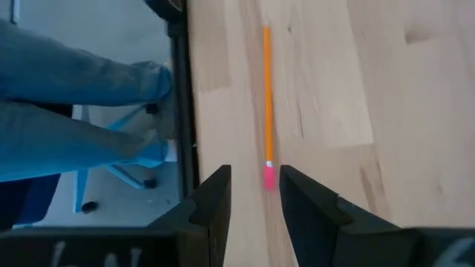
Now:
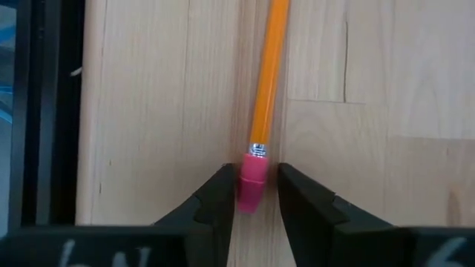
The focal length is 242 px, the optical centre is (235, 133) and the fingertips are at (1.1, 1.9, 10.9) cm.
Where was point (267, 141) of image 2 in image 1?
[272, 158]
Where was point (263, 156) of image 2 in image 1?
[272, 166]
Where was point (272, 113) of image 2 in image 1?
[272, 146]
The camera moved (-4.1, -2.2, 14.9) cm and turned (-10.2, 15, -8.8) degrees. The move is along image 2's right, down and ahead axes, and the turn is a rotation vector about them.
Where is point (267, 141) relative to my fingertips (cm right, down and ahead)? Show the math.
In image 1: (272, 158)
Lens distortion: small
With the camera's turn undone = (272, 158) rotated by (10.2, -15, 8.8) degrees = (207, 115)
Disparity in x = 207 - 267 = -60 px
Pixels from centre = 207 - 235 = -28 px
Depth = (focal length · move right - pixels from centre · move ahead) / disparity = (242 · (-4.1) - (-28) · 14.9) / (-60) = (-992.2 - (-417.2)) / (-60) = -575 / (-60) = 9.6 cm
Right of the camera = (x - centre x) · depth / focal length = (267 - 235) · 9.6 / 242 = 1.3 cm
Down from the camera = (y - centre y) · depth / focal length = (141 - 133) · 9.6 / 242 = 0.3 cm
Offset = (right, down, depth) - fingertips = (1.3, 0.3, 9.6) - (1.1, 1.9, 10.9) = (0.2, -1.6, -1.3) cm
Between the fingers? no
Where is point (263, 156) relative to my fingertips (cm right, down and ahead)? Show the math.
In image 1: (272, 166)
Lens distortion: small
With the camera's turn undone = (272, 166) rotated by (10.2, -15, 8.8) degrees = (206, 123)
Disparity in x = 206 - 263 = -57 px
Pixels from centre = 206 - 235 = -29 px
Depth = (focal length · move right - pixels from centre · move ahead) / disparity = (242 · (-4.1) - (-29) · 14.9) / (-57) = (-992.2 - (-432.1)) / (-57) = -560.1 / (-57) = 9.8 cm
Right of the camera = (x - centre x) · depth / focal length = (263 - 235) · 9.8 / 242 = 1.1 cm
Down from the camera = (y - centre y) · depth / focal length = (156 - 133) · 9.8 / 242 = 0.9 cm
Offset = (right, down, depth) - fingertips = (1.1, 0.9, 9.8) - (1.1, 1.9, 10.9) = (0.0, -1.0, -1.1) cm
Between the fingers? maybe
